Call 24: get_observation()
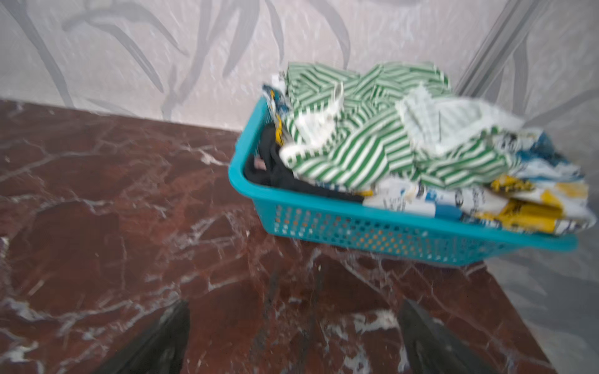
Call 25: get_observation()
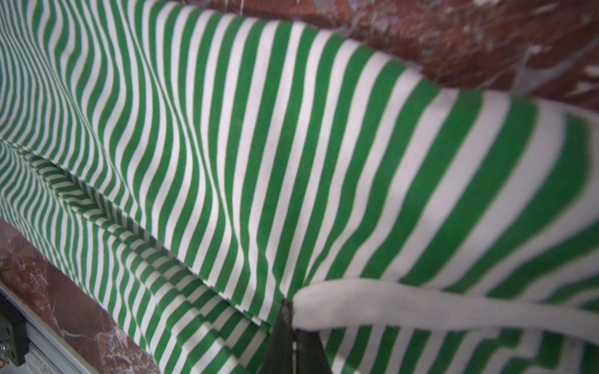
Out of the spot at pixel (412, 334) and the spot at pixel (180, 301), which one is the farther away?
the spot at pixel (180, 301)

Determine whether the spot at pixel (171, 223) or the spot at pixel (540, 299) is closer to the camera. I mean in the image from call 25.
the spot at pixel (540, 299)

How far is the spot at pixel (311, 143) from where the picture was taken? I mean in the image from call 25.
~7.8 centimeters

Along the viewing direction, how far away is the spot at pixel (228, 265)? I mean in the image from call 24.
~24.9 centimeters

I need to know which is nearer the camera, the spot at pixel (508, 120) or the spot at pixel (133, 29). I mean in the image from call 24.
the spot at pixel (508, 120)

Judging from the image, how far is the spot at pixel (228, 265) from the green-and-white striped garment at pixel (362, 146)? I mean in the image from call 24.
~19.5 centimeters

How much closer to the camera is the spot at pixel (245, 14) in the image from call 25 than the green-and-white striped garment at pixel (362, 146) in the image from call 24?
12.4 centimeters

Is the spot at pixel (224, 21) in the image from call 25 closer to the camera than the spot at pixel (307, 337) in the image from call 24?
yes

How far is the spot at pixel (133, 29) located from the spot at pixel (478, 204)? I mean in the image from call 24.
~57.1 centimeters

